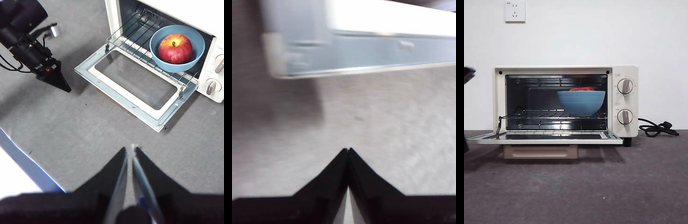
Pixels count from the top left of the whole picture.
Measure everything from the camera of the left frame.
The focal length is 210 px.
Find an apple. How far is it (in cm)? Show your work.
Pixel: (175, 49)
Endpoints: (158, 48), (192, 48)
Apparent span = 192 - 158 = 34 px
Real span ≈ 7.3 cm
Depth = focal length × real span / apparent span = 210 × 7.3 / 34 = 45.1 cm
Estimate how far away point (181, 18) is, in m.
0.404
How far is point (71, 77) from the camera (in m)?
0.612
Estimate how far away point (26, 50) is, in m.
0.438
